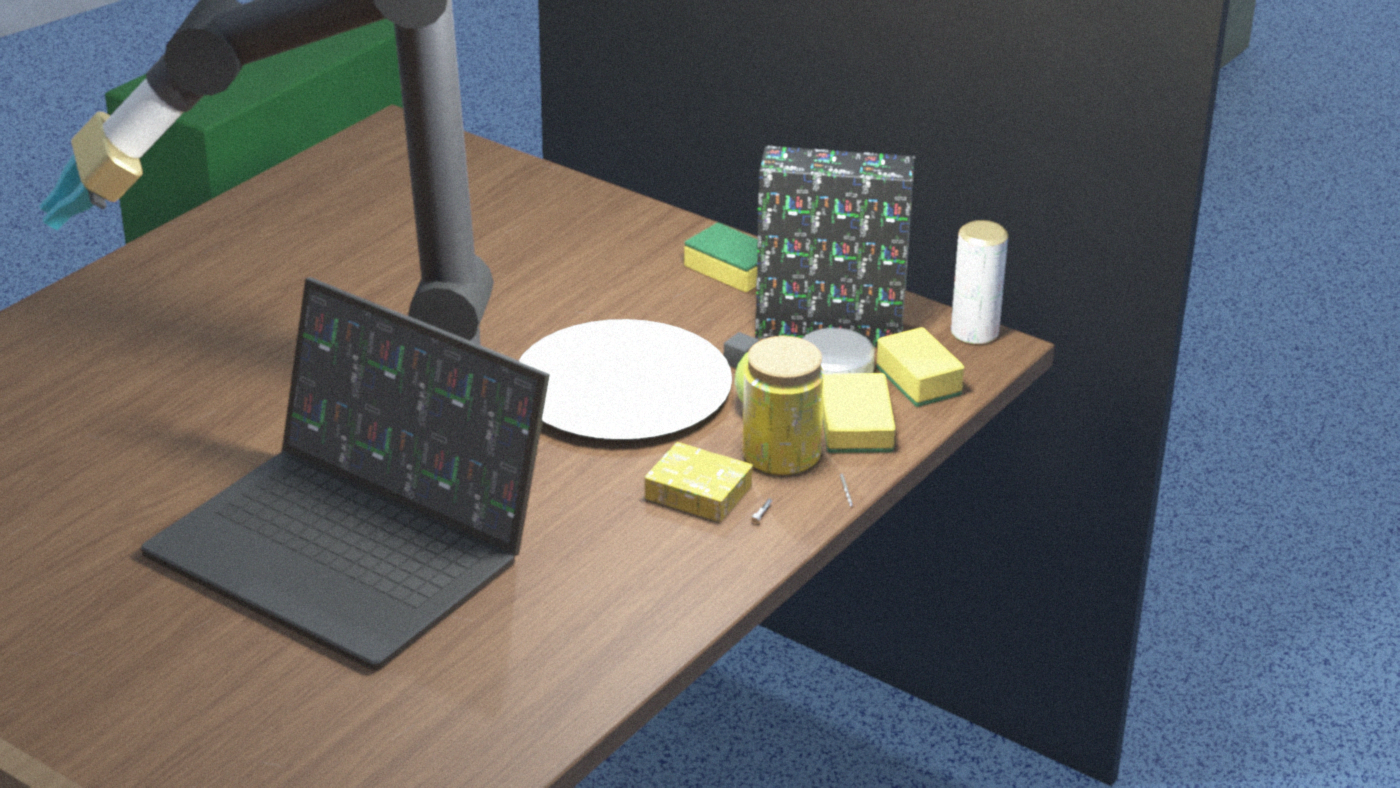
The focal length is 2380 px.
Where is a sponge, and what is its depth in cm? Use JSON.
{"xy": [920, 367], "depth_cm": 255.8}
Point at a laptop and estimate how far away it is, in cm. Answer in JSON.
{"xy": [373, 483], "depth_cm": 240.0}
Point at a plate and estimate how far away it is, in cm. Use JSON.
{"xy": [629, 378], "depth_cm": 259.7}
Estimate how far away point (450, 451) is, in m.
2.337
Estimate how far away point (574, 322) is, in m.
2.701
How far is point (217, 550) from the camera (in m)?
2.316
